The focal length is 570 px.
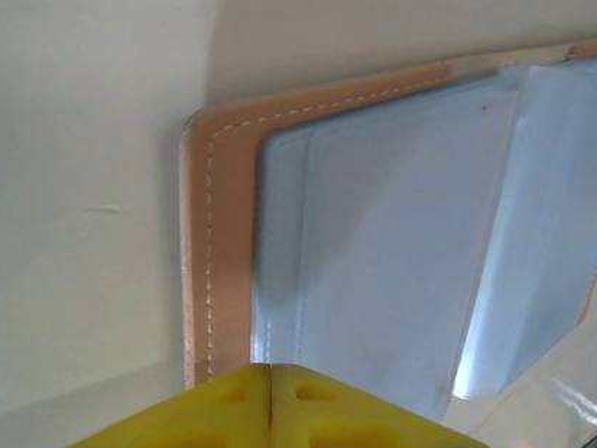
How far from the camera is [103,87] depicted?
0.232 ft

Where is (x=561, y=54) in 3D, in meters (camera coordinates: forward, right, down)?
(0.135, 0.062, -0.040)

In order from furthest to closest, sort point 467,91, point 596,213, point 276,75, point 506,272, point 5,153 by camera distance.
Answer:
point 596,213 → point 506,272 → point 467,91 → point 276,75 → point 5,153

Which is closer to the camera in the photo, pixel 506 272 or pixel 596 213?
pixel 506 272

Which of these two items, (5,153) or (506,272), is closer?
(5,153)

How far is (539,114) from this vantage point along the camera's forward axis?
0.131m

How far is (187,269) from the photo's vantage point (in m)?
0.088

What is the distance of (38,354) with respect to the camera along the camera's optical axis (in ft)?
0.269

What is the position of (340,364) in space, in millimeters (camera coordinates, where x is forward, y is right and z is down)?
(118, 8, 28)

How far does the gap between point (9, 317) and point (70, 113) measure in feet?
0.097

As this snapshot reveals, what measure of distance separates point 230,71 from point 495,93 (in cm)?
6.0

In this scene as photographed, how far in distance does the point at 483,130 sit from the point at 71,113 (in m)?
0.082

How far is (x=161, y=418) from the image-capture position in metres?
0.074

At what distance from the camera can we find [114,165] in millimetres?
77

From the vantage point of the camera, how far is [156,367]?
0.323 ft

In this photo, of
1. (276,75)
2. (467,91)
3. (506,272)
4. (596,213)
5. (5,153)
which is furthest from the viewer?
(596,213)

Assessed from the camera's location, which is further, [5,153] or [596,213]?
[596,213]

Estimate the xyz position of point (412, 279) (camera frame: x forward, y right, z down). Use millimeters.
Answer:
(123, 24, 12)

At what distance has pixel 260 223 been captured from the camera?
3.52 inches

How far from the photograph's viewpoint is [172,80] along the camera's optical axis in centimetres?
7.7

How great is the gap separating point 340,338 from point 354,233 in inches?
0.91

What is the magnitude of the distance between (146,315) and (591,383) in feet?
0.860

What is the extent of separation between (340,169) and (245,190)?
0.018m
